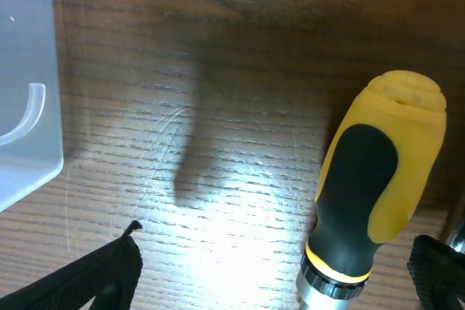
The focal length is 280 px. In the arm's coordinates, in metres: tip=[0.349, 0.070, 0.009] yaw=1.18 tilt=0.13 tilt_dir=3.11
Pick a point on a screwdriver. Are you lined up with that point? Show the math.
Screwdriver: pixel (388, 138)
Going straight down, the gripper lands at: (274, 225)
Offset right in the picture ≈ 0.030 m
Offset up in the picture ≈ 0.044 m
Picture right, in the arm's axes = (cos(yaw), sin(yaw)) = (cos(1.18), sin(1.18)) = (0.381, 0.925)
Picture up, in the arm's axes = (-sin(yaw), cos(yaw)) = (-0.925, 0.381)
Move = offset right · picture right + offset up · picture up = 0.030 · (0.381, 0.925) + 0.044 · (-0.925, 0.381) = (-0.029, 0.045) m
New position = tip + move = (0.349, 0.070) + (-0.029, 0.045) = (0.320, 0.115) m
Length of the move = √((-0.029)² + 0.045²) = 0.054 m
Lined up (within 0.02 m)? 0.054 ≥ 0.02, so no
